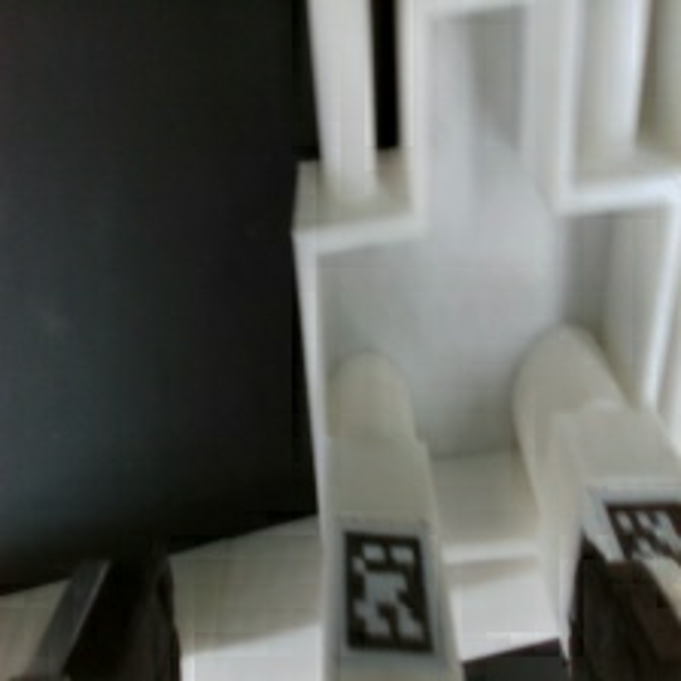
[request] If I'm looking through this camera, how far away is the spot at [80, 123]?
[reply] About 14.6 cm
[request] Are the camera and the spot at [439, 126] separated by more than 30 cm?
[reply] No
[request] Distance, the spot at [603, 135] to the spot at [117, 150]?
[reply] About 14.2 cm
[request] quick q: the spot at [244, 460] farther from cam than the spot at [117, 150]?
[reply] Yes
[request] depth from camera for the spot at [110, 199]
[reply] About 15.3 cm
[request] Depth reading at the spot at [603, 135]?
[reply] About 13.2 cm
